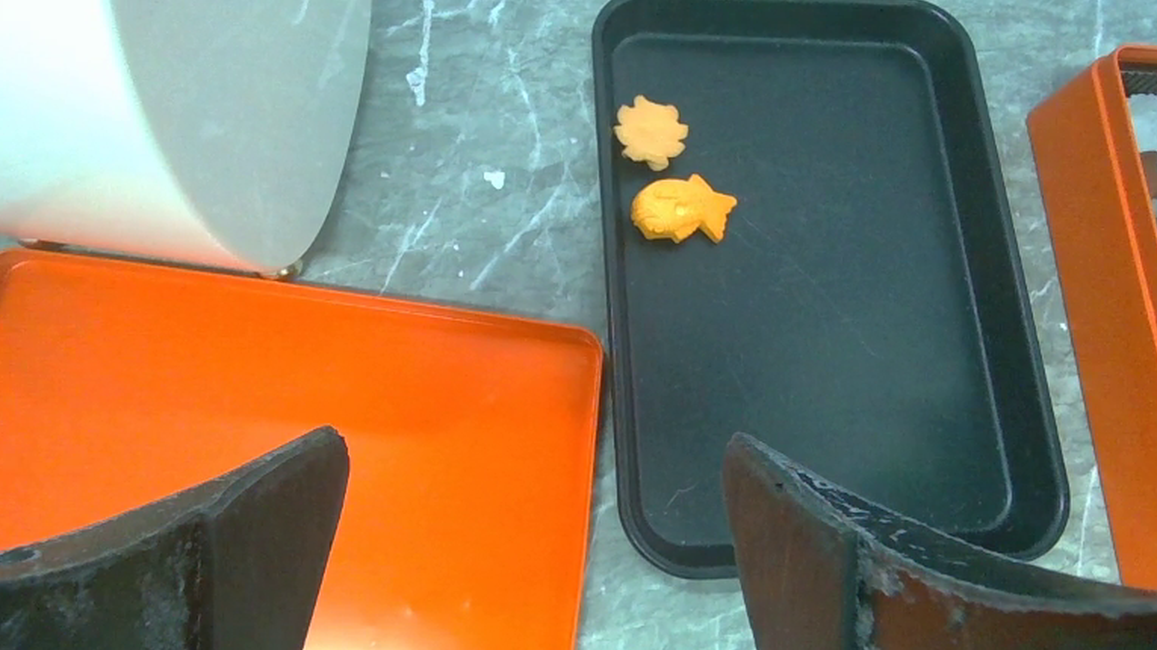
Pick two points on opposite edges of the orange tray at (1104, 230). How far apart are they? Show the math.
True span ≈ 27.8 cm
Edge pixels: (1114, 52), (1114, 544)
Apparent span = 544 − 52 = 492 px
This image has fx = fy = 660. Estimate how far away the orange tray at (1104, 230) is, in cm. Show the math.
Depth = focal length × true span ÷ apparent span = 660 × 27.8 ÷ 492 = 37.3 cm
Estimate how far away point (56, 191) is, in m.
0.20
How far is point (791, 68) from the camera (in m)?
0.42
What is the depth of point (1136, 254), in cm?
34.9
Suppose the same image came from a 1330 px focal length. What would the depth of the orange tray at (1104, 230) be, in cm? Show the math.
Depth = focal length × true span ÷ apparent span = 1330 × 27.8 ÷ 492 = 75.2 cm
